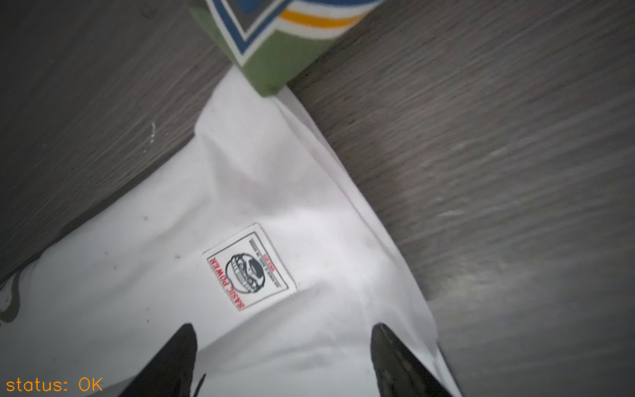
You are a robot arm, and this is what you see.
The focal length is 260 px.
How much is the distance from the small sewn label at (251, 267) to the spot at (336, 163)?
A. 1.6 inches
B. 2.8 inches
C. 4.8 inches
B
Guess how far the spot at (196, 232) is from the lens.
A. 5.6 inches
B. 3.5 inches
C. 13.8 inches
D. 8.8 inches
A
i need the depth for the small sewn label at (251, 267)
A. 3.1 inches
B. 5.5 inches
B
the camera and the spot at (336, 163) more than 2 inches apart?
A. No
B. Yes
B
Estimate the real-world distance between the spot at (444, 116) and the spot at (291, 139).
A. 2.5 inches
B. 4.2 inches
A
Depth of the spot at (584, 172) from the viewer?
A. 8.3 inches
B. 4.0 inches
B
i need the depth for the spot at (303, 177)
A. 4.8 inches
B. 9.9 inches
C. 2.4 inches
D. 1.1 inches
A
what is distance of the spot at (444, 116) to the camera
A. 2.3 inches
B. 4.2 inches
B
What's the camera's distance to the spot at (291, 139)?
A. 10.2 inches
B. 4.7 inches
B
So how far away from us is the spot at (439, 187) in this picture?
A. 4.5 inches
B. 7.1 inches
A
